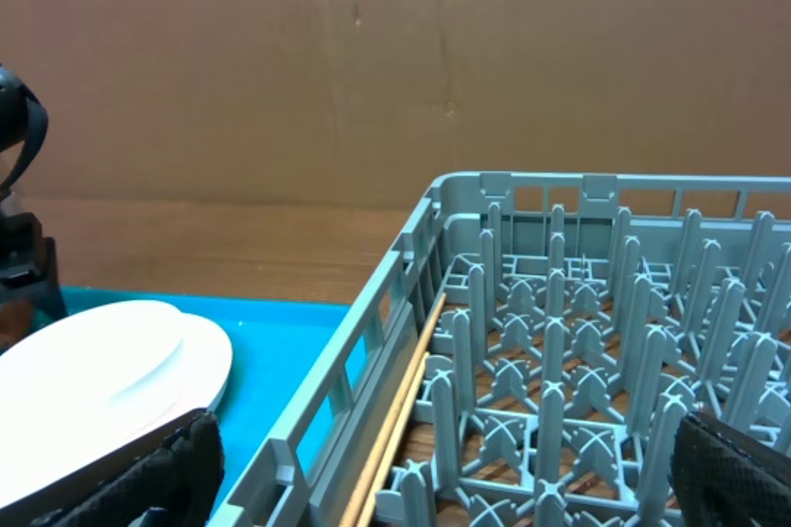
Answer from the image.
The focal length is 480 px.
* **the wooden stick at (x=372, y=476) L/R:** left
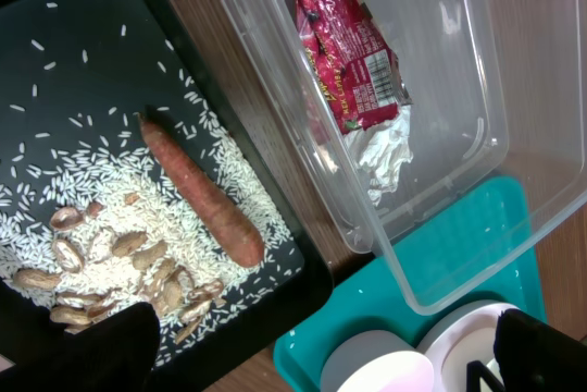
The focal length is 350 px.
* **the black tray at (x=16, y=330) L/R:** left
